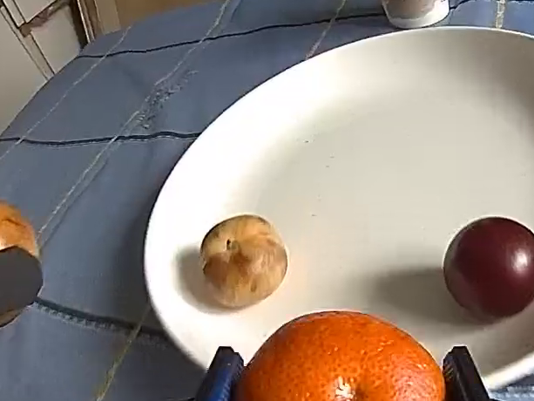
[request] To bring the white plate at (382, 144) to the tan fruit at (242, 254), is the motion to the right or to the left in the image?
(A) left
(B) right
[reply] (A) left
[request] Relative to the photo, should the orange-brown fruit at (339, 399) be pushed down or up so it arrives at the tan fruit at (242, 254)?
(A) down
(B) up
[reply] (B) up
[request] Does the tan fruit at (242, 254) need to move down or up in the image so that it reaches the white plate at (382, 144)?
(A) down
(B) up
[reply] (B) up
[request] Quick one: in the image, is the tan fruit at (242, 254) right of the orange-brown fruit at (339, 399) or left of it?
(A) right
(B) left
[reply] (B) left
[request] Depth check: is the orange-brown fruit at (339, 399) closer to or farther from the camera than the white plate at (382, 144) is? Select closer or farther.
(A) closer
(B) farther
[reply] (A) closer
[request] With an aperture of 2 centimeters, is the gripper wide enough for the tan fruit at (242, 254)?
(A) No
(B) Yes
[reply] (A) No
